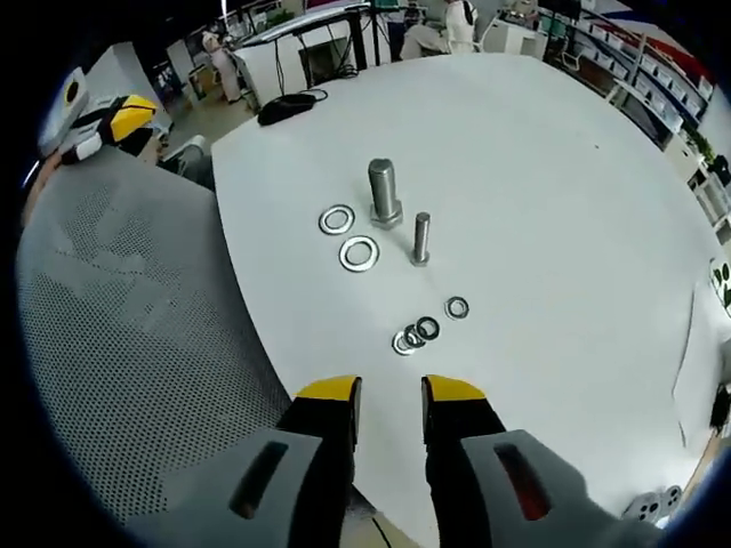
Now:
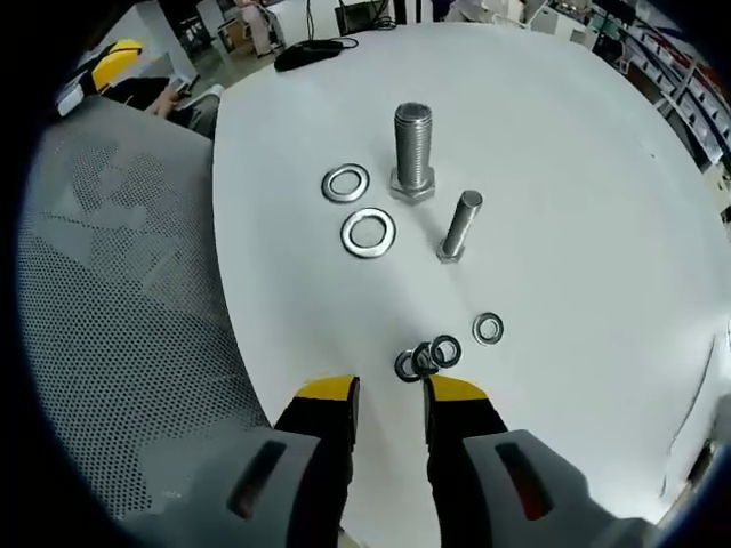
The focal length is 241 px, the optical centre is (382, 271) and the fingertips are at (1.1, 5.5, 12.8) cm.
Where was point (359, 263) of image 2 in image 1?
[355, 276]
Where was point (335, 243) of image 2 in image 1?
[334, 264]
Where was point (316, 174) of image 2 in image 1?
[312, 214]
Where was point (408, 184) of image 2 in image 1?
[383, 215]
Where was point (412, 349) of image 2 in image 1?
[402, 330]
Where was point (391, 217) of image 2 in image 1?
[374, 240]
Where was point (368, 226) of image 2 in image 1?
[358, 249]
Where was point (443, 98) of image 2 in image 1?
[404, 139]
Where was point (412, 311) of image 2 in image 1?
[399, 305]
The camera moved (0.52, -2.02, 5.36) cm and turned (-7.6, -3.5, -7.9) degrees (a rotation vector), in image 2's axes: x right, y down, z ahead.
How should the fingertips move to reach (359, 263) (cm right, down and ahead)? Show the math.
Match in image 1: (355, 276)
Lens distortion: small
With the camera's turn undone = (355, 276) rotated by (7.6, 3.5, 7.9) degrees = (371, 241)
Disparity in y = 241 − 263 = -22 px
Pixels from centre = 241 − 271 = -30 px
Depth = (focal length × move down − pixels from centre × move ahead) ÷ disparity = (241 × (-2.02) − (-30) × 5.36) ÷ (-22) = (-486.82 − (-160.8)) ÷ (-22) = -326.02 ÷ (-22) = 14.8 cm
Right of the camera = (x − centre x) × depth ÷ focal length = (359 − 382) × 14.8 ÷ 241 = -1.4 cm
Down from the camera = (y − centre y) × depth ÷ focal length = (263 − 271) × 14.8 ÷ 241 = -0.5 cm
From the fingertips = (right, down, depth) − fingertips = (-1.4, -0.5, 14.8) − (1.1, 5.5, 12.8) = (-2.5, -6.0, 2.0) cm
Would the fingertips close on that exact spot? no
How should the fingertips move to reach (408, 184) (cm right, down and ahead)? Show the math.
Match in image 1: (383, 215)
Lens distortion: small
With the camera's turn undone = (383, 215) rotated by (7.6, 3.5, 7.9) degrees = (408, 182)
Disparity in y = 182 − 184 = -2 px, too small to triangulate
Depth ≈ 14.6 cm
Right of the camera ≈ 1.6 cm
Down from the camera ≈ -5.6 cm
From the fingertips = (right, down, depth) − fingertips = (1.6, -5.6, 14.6) − (1.1, 5.5, 12.8) = (0.5, -11.1, 1.8) cm
Would the fingertips close on that exact spot? no
